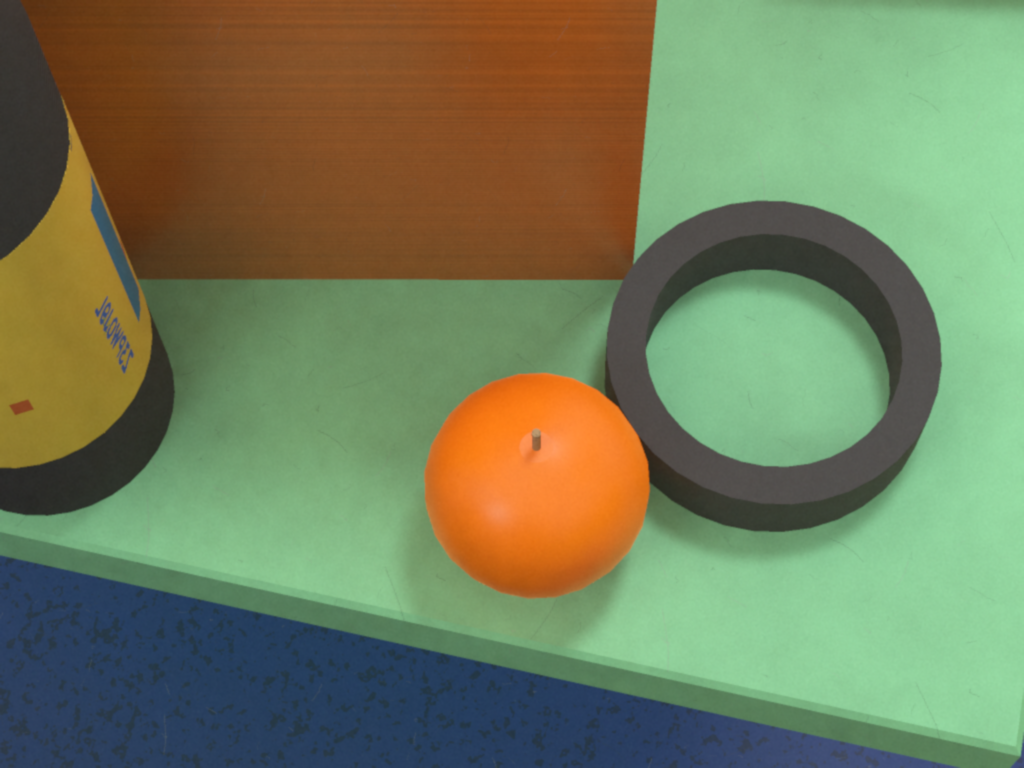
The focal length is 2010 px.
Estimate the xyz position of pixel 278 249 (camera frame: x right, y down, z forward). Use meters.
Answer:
(-0.072, -0.041, 0.616)

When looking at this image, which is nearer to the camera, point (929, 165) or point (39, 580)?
point (929, 165)

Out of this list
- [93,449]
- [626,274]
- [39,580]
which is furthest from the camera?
[39,580]

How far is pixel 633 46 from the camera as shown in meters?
0.511

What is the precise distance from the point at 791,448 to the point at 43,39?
25.0 centimetres

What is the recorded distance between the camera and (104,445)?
1.895 ft

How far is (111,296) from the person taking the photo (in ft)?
1.748

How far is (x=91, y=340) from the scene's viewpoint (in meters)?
0.531

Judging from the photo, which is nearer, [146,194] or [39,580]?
[146,194]

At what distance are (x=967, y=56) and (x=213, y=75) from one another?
0.269 meters

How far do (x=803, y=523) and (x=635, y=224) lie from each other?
0.102 m

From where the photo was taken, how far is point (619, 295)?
1.982 feet

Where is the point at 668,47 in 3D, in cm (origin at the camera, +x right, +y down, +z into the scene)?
(5.2, -11.2, 66.7)

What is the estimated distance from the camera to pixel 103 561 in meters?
0.608

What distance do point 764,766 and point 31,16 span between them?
42.98 inches

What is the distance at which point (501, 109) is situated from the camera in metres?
0.540

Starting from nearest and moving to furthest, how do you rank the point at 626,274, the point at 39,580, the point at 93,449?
the point at 93,449 < the point at 626,274 < the point at 39,580

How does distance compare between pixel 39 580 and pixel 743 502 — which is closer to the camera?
pixel 743 502

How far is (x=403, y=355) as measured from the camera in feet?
2.046

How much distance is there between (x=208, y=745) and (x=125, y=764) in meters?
0.062

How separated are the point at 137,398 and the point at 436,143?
0.114 metres

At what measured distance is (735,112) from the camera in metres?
0.657

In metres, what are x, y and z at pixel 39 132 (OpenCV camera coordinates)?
(-0.107, -0.057, 0.457)
